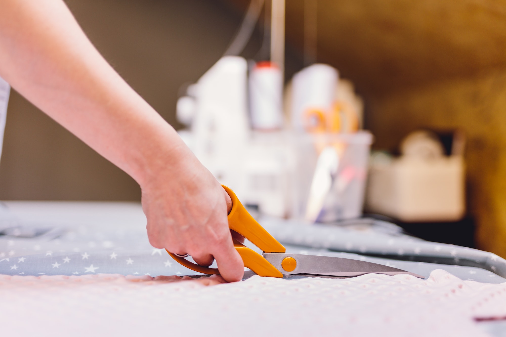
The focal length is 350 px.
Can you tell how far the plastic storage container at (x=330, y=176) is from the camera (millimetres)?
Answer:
The z-distance from the camera to the plastic storage container at (x=330, y=176) is 709 millimetres.
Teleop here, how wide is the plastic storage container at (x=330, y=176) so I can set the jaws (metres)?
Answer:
The span of the plastic storage container at (x=330, y=176) from edge to edge is 0.189 metres.
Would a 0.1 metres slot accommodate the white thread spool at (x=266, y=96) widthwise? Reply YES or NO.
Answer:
YES
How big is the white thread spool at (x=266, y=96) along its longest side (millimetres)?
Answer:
The estimate for the length of the white thread spool at (x=266, y=96) is 149 millimetres.
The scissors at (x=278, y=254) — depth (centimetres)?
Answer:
The scissors at (x=278, y=254) is at a depth of 33.7 centimetres.
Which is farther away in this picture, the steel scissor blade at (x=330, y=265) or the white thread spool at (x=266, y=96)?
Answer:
Comparing the steel scissor blade at (x=330, y=265) with the white thread spool at (x=266, y=96), the object at greater depth is the white thread spool.
